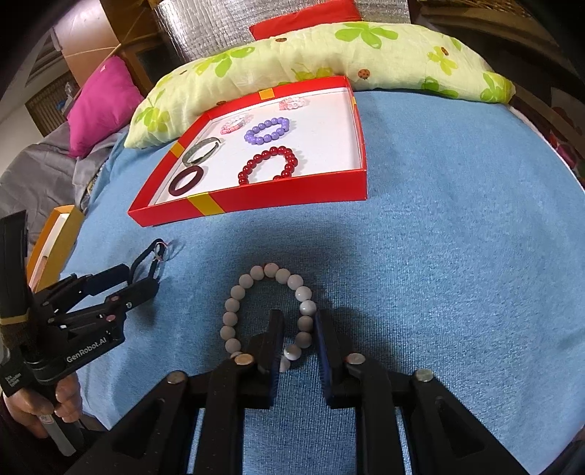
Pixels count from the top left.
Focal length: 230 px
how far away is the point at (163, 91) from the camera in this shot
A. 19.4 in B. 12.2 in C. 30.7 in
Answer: B
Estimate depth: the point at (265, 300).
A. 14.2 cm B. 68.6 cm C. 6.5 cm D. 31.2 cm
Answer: A
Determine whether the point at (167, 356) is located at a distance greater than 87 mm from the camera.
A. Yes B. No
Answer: A
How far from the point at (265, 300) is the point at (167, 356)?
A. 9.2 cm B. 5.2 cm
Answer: A
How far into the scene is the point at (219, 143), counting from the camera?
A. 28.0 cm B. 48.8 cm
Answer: A
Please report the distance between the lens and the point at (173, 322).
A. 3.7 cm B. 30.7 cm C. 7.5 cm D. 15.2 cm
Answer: D
